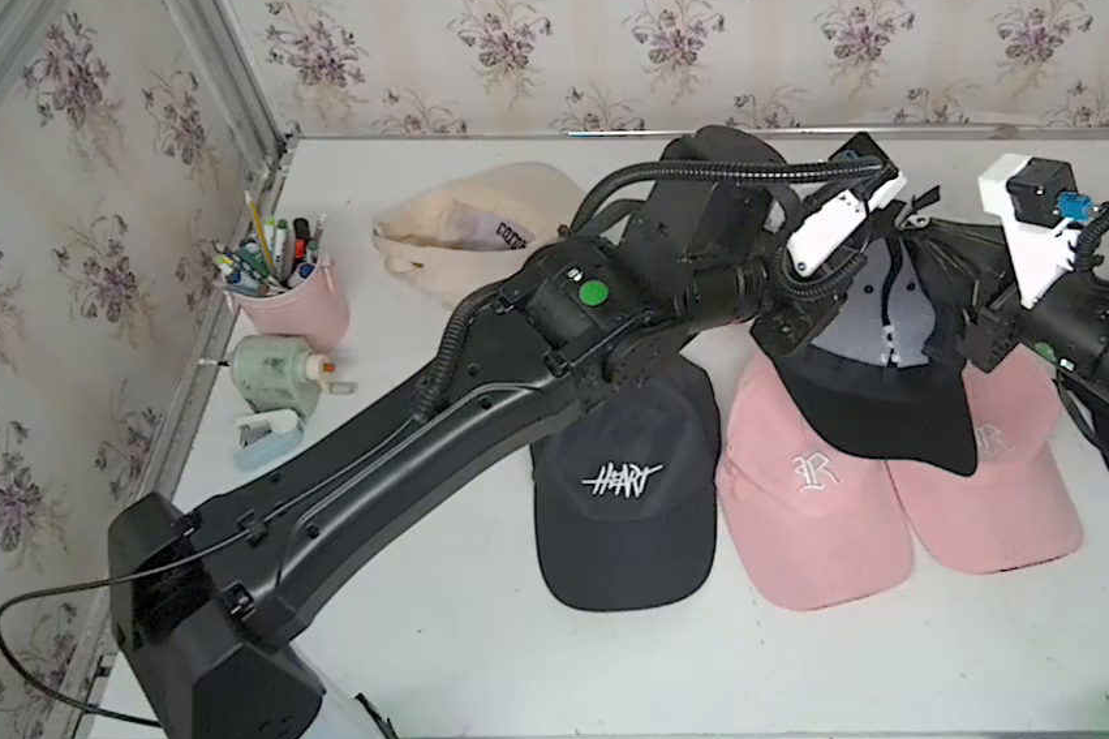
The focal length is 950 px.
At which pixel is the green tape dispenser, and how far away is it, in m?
(274, 373), 0.925 m
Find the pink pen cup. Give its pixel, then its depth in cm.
(276, 274), 99.1 cm
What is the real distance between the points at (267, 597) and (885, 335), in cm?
54.4
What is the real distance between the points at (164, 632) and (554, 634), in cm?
45.0
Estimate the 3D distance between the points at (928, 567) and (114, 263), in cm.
85.5
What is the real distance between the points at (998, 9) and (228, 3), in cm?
91.6
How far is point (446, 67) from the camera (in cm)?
119.4
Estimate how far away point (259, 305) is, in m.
0.95
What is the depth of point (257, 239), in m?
0.98
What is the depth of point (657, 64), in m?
1.21
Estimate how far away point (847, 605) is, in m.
0.82
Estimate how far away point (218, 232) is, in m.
1.14
